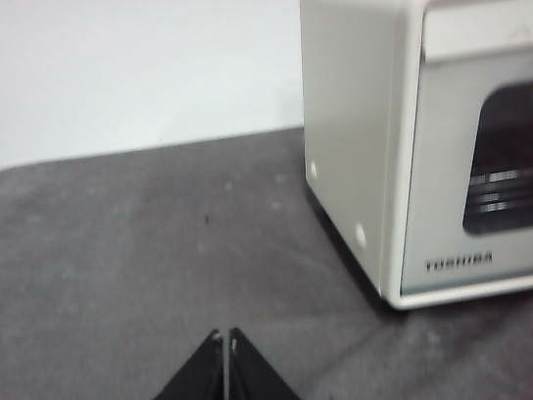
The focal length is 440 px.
Q1. What's the sideways correction so the jaws line up with the oven at (367, 147)?
A1. Right by 8.4 cm

Q2. Would the oven at (367, 147) remain out ahead of the end effector after it moves 30 cm forward? (yes/no)
A2. No

Q3. Vertically, in the gripper's view, how far is the oven at (367, 147) from the jaws' center line?
A3. Up by 2.8 cm

